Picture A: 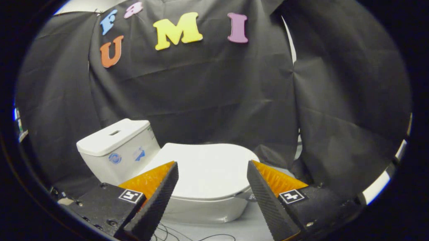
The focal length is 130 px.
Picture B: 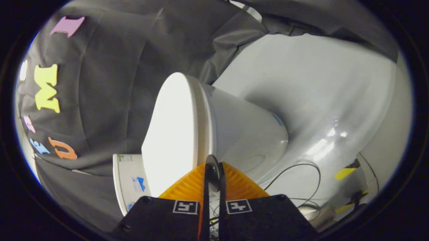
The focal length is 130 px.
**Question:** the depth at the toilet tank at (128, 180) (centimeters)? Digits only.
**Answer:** 40.3

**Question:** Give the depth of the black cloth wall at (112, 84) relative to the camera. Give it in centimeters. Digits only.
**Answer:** 63.8

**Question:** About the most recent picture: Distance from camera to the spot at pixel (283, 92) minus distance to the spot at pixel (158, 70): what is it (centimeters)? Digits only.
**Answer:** -29.6

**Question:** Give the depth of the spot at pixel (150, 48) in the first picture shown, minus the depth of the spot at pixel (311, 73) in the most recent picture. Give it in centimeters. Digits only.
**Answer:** 48.5

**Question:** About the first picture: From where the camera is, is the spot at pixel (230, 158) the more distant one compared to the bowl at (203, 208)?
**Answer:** yes

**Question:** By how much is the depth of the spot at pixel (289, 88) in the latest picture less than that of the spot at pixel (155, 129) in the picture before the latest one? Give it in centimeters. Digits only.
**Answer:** 71.4

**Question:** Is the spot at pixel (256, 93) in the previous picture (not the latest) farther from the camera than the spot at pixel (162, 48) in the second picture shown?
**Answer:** yes

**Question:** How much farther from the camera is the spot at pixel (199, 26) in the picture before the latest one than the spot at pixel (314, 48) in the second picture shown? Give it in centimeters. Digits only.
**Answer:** 42.5

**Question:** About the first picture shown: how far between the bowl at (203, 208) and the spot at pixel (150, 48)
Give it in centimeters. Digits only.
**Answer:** 122.7

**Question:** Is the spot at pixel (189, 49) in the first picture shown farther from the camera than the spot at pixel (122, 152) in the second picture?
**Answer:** no

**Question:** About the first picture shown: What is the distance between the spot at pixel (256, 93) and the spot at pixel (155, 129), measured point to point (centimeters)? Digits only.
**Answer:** 95.3

